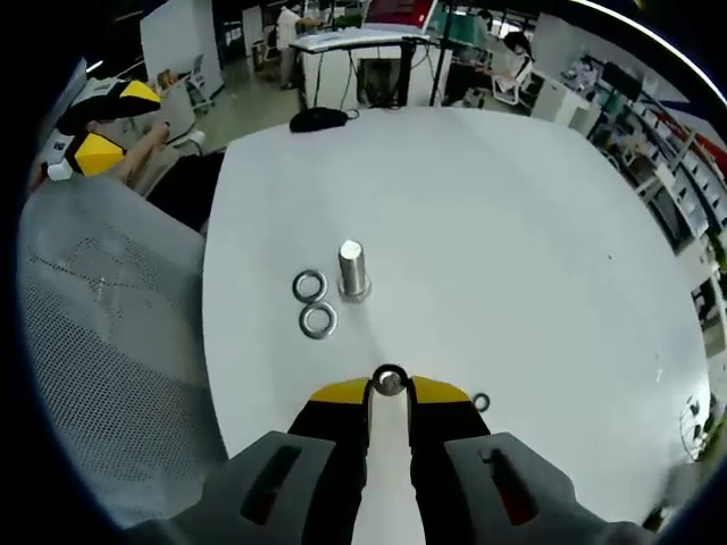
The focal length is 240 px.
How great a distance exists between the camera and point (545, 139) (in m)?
0.468

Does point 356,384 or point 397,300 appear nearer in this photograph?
point 356,384

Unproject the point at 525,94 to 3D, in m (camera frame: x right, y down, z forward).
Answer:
(2.028, -2.497, 2.204)

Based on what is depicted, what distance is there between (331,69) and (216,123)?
6.513 feet

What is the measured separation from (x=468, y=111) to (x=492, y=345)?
21.94 inches

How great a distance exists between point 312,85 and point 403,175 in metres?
1.801

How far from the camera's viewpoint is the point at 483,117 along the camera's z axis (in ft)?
1.538

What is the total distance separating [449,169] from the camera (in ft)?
1.092

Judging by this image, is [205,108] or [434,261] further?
[205,108]

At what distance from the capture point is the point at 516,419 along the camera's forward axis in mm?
170

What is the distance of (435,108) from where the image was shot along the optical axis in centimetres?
46.3

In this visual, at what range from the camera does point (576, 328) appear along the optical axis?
21.6 centimetres

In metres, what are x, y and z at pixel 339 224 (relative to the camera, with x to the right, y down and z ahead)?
(-0.047, -0.056, 0.269)

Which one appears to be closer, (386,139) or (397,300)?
(397,300)

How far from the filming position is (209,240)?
0.253m

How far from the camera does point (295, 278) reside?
23.1 centimetres

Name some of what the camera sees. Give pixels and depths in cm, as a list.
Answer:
- white table [478, 226]: 27.9 cm
- washer [390, 382]: 12.1 cm

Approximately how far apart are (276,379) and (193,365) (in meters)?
0.112
